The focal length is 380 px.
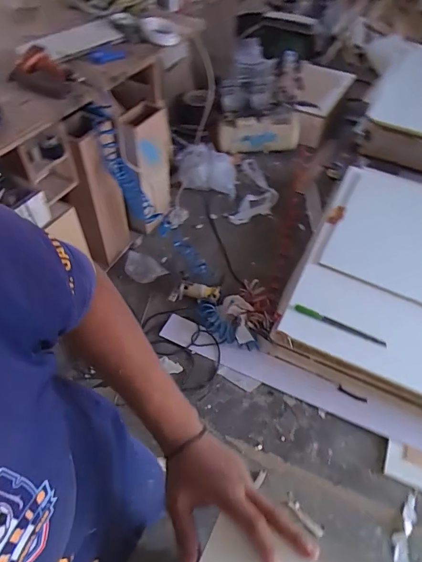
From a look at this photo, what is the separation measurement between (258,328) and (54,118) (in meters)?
1.11

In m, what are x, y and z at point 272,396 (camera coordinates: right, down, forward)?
(0.242, 0.455, 1.490)

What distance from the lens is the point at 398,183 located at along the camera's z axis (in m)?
2.14

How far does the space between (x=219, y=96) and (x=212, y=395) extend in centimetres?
187.5

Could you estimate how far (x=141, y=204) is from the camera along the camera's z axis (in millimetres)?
1629

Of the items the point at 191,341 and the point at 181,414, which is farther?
the point at 191,341

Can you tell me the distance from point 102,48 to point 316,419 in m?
1.64

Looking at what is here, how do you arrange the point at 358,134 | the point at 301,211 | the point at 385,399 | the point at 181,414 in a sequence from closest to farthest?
the point at 181,414 < the point at 385,399 < the point at 301,211 < the point at 358,134

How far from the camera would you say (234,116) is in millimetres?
2402

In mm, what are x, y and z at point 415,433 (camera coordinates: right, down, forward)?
(744, 557, 1373)

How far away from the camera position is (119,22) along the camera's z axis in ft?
5.06

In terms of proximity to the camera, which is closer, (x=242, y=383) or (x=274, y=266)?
(x=242, y=383)

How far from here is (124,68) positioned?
1365 mm

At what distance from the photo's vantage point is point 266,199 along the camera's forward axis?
7.229ft

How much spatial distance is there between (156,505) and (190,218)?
1599 mm

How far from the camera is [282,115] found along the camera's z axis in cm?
232.3

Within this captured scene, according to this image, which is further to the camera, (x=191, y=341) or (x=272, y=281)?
(x=272, y=281)

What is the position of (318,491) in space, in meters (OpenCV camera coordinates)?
(0.370, 0.722, 1.296)

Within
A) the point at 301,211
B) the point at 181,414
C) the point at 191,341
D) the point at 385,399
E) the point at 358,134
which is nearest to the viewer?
the point at 181,414

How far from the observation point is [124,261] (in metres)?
1.89

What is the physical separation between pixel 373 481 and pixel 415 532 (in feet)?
0.59

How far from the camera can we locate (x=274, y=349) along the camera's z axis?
1.58 meters

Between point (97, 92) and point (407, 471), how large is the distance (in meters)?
1.71
